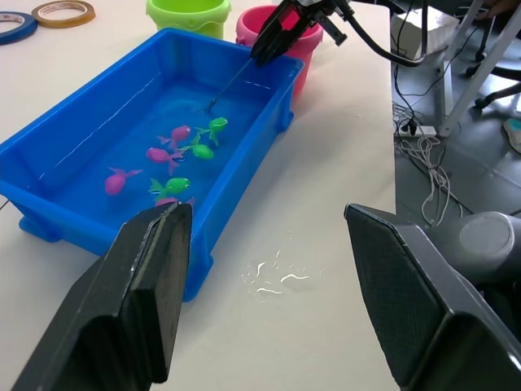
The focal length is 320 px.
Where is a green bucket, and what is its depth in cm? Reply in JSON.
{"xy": [201, 16], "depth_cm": 40.3}
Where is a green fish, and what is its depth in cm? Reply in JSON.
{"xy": [176, 185], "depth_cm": 31.8}
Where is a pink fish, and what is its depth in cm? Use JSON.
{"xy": [115, 183], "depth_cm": 31.5}
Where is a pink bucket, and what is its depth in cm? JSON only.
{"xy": [252, 19], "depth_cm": 41.8}
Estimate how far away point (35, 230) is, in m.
0.281
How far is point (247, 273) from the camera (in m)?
0.287
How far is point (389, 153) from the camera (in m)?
0.413
